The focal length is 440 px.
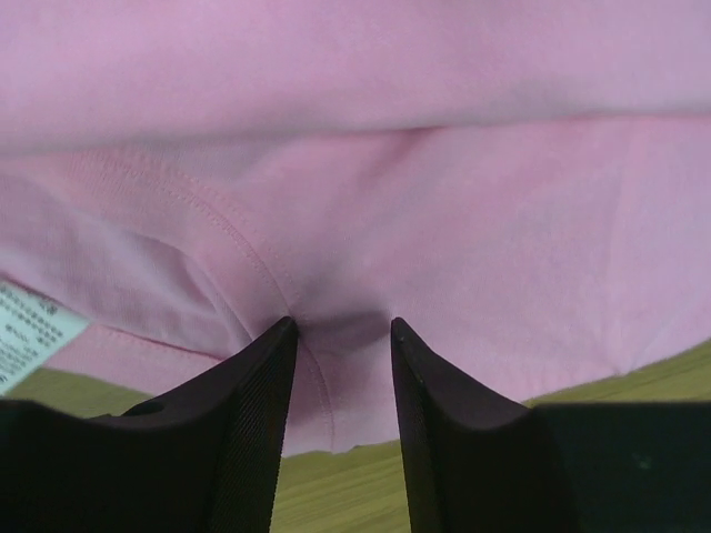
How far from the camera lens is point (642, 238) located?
164 mm

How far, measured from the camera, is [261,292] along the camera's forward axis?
146mm

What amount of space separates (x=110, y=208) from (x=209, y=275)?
0.036 metres

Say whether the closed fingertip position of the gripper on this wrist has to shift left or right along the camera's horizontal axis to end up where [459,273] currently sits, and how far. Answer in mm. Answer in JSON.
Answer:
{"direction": "right", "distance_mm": 42}

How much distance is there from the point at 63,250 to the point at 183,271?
0.124ft

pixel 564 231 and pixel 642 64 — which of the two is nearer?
pixel 642 64

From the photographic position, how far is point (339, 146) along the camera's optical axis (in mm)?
136

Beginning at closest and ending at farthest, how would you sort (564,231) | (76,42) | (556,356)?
(76,42), (564,231), (556,356)

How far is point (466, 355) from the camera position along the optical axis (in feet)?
0.551

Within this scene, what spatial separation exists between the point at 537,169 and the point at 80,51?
141mm

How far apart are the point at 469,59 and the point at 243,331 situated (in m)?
0.112

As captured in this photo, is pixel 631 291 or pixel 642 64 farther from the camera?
pixel 631 291

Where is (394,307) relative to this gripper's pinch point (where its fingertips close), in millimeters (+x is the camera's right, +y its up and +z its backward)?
(19, 6, -6)

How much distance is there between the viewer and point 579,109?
13.7cm

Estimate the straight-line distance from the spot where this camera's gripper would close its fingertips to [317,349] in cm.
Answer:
1.6

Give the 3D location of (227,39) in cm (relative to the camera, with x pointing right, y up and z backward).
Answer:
(-3.6, 6.4, -11.9)

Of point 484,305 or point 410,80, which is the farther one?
point 484,305

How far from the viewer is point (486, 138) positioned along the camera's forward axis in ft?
0.463

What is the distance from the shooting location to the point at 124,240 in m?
0.136

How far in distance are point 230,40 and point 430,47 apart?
57 millimetres

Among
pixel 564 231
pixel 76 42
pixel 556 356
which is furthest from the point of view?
pixel 556 356

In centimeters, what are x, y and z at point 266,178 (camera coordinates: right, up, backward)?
(-2.9, 2.9, -13.7)

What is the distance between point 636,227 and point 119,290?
0.186 m

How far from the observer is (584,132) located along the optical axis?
145 mm

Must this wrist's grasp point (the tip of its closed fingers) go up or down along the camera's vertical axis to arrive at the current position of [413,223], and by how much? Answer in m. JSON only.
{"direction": "up", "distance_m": 0.035}

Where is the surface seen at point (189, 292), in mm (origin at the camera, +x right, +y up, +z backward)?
(-56, -7, -144)

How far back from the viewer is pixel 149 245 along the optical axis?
13.7 cm
